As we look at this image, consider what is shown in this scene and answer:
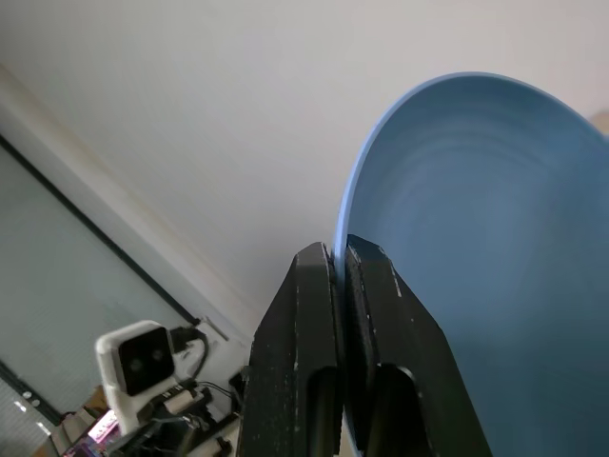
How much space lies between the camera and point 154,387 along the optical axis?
0.867 feet

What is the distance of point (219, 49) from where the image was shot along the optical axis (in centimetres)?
83.4

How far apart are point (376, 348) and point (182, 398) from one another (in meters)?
0.233

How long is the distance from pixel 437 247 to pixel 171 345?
0.716 feet

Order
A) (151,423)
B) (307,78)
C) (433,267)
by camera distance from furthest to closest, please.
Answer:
(307,78) > (151,423) > (433,267)

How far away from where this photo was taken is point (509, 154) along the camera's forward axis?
16.0 centimetres

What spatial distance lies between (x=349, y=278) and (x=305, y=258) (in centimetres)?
1.0

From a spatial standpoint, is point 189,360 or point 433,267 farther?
point 189,360

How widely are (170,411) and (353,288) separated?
217mm

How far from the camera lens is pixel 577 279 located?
159mm

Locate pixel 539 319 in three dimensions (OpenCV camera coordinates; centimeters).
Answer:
(10.0, 3.9, 15.3)

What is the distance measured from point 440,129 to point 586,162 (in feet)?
0.225

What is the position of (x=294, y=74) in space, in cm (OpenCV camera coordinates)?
(-1.0, -31.7, 78.1)

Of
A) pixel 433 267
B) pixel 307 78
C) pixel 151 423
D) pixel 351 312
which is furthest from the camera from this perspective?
pixel 307 78

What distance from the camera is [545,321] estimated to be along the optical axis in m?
0.154

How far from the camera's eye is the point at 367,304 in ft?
0.228

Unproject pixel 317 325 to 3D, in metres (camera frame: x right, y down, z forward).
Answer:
(0.003, 0.017, 0.064)

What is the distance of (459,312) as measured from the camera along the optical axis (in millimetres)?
138

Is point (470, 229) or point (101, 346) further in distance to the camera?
point (101, 346)

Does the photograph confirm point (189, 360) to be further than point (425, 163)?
Yes

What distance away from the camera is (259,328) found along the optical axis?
0.216 ft

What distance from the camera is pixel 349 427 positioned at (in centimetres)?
7.2

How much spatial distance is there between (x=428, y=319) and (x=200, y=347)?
0.914 feet
